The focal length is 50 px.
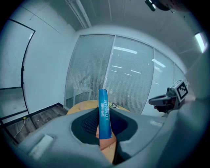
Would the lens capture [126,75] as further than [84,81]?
No

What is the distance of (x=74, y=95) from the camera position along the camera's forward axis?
1.249 m

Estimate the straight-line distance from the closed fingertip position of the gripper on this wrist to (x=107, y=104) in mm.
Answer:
15

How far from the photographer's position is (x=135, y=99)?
1022mm

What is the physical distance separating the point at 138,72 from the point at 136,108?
0.867m

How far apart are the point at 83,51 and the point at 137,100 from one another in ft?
6.090

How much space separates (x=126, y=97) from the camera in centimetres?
105.3

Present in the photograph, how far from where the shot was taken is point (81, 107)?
57.3 cm

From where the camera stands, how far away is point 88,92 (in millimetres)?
1178

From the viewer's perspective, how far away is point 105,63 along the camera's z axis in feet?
3.532

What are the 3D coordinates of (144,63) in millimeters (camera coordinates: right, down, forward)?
(948, -486, 932)

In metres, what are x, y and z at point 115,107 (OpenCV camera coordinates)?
(0.175, 0.365, 0.716)

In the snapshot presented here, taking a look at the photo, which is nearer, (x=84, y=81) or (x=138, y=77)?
(x=138, y=77)

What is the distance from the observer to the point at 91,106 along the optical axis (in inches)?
29.44

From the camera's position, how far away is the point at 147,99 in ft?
3.156

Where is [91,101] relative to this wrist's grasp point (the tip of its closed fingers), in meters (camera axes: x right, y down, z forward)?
(-0.247, 0.293, 0.801)

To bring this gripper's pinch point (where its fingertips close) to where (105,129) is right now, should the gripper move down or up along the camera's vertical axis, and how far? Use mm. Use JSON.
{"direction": "down", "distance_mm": 36}

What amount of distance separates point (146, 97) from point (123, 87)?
0.661 m

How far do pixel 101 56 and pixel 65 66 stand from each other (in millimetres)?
1106

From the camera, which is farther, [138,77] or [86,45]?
[86,45]

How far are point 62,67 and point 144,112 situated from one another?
2.649m

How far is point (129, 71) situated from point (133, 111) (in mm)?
1001

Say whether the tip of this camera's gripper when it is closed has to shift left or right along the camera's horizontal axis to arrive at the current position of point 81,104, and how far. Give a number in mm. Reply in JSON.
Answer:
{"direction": "left", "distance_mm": 307}

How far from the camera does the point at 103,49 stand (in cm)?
105.7

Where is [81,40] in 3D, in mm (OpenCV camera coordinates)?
(-697, -1291, 1131)
